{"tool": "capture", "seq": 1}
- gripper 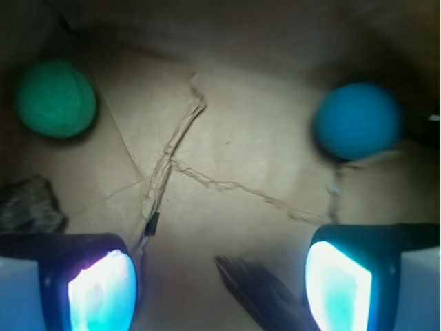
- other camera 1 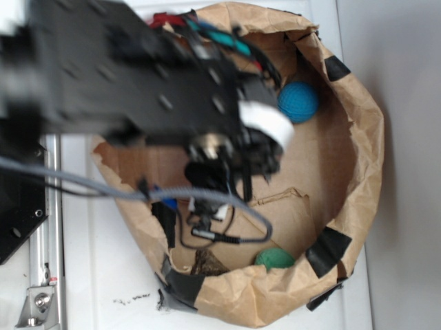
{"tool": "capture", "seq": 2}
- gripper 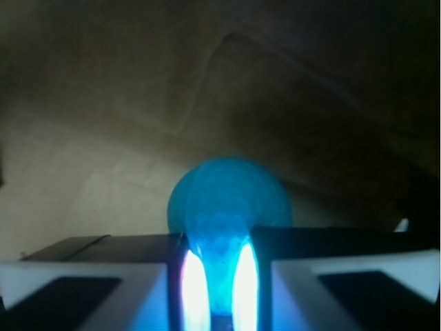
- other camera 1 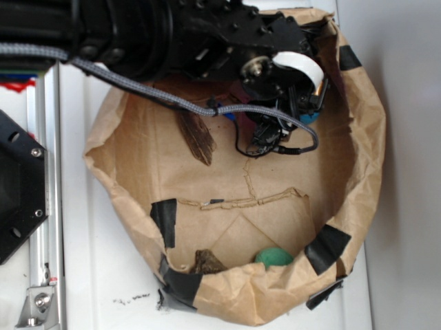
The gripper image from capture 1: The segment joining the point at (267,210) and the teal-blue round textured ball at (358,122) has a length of 0.066m.
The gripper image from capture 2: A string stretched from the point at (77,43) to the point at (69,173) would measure 0.044m.
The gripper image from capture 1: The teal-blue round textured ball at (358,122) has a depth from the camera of 0.108m.
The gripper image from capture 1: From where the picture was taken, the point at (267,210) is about 0.132m away.
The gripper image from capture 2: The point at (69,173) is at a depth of 0.079m.
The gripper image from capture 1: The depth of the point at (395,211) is 0.129m.
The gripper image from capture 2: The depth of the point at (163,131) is 0.081m.
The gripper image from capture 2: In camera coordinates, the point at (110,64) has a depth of 0.073m.
